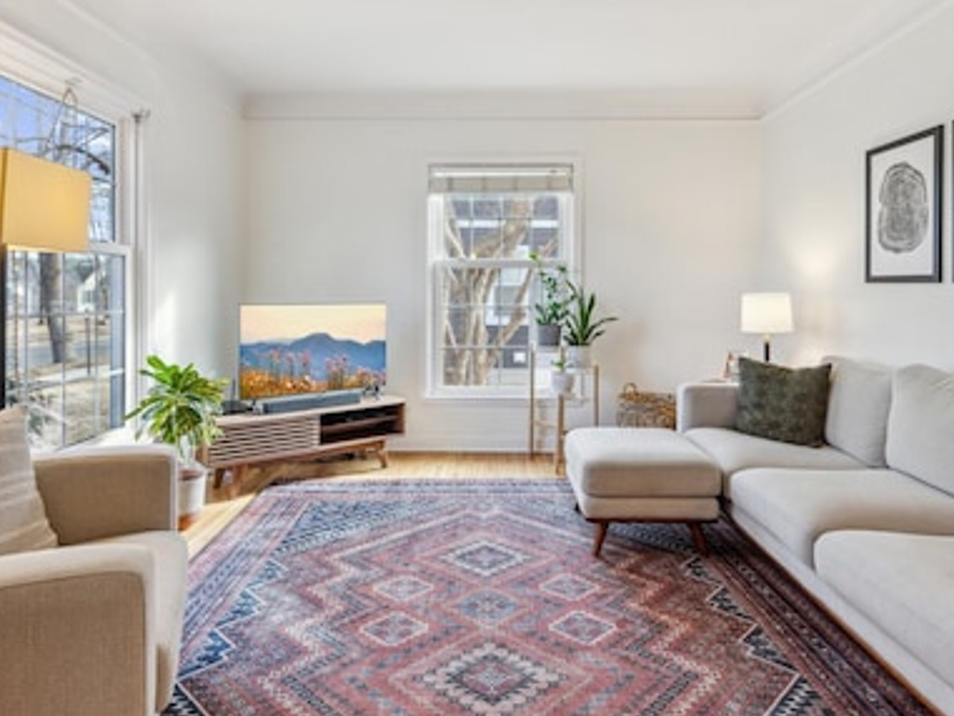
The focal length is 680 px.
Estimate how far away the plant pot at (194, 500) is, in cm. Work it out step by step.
Edge pixels: (193, 462), (190, 527)
True span ≈ 31.3 cm
Span in pixels = √((193 − 190)² + (527 − 462)²) = 65 px
Depth = focal length × true span ÷ span in pixels = 680 × 31.3 ÷ 65 = 327.4 cm
